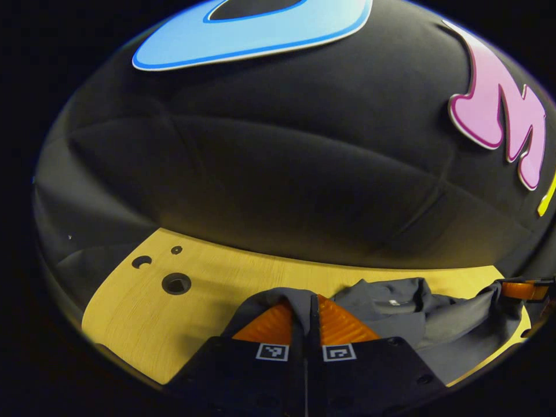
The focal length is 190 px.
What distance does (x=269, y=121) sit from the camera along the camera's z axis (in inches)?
6.17

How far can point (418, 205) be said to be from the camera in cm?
18.6

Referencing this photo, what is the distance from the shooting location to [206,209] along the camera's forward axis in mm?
253

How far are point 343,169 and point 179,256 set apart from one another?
323 millimetres

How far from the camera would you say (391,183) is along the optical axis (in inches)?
6.90

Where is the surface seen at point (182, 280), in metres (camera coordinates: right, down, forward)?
(-0.166, 0.132, 0.261)

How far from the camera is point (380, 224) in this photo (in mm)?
219

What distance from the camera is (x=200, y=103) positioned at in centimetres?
15.0

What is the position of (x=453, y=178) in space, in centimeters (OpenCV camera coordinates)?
(21.2, -4.5, 14.8)

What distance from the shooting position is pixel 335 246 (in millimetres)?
268

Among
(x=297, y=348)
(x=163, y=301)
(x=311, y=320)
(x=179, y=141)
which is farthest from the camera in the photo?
(x=163, y=301)

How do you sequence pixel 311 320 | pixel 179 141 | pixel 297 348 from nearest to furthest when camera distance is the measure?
pixel 297 348, pixel 311 320, pixel 179 141

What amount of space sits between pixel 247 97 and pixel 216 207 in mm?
164

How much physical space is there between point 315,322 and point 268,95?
20.1 centimetres

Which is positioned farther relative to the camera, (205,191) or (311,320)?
(205,191)

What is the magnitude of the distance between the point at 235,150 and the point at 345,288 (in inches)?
11.37

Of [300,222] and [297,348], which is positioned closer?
[297,348]

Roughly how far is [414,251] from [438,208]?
11.2 cm

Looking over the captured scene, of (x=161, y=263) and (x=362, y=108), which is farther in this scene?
(x=161, y=263)

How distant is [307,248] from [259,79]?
0.265 metres

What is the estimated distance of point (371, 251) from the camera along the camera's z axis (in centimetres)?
26.6

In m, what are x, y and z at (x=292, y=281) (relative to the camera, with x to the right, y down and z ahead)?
(0.020, 0.139, 0.287)

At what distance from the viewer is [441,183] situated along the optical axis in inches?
6.20
